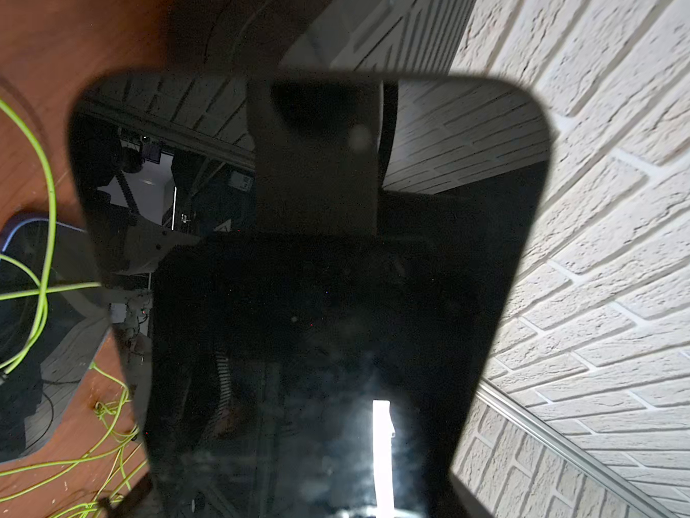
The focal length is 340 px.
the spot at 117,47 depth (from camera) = 14.6 cm.
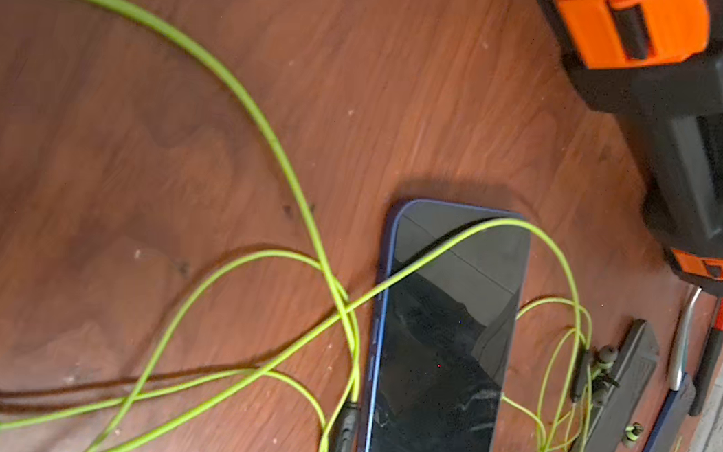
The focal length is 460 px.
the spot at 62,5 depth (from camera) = 11.5 cm.
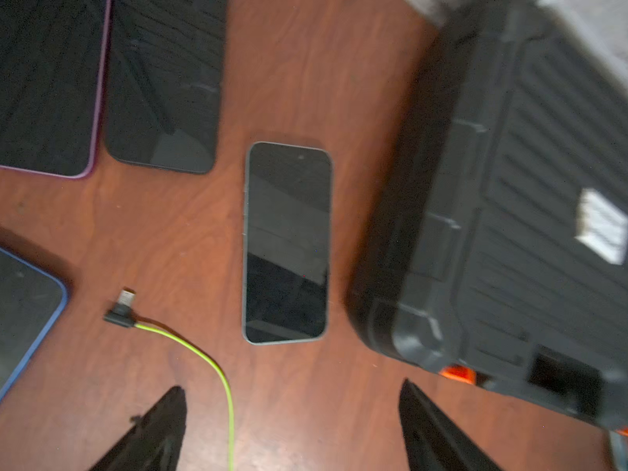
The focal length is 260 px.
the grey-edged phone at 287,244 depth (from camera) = 21.7 cm.
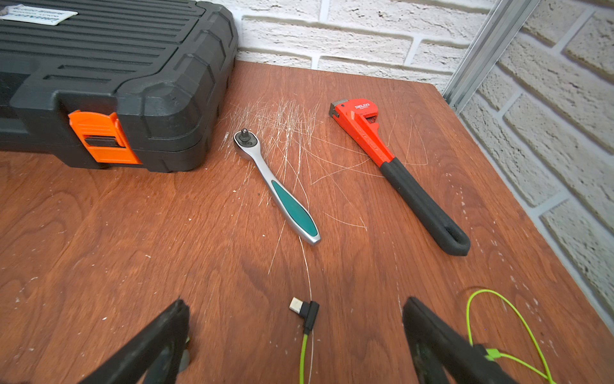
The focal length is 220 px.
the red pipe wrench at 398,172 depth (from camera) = 23.7 cm.
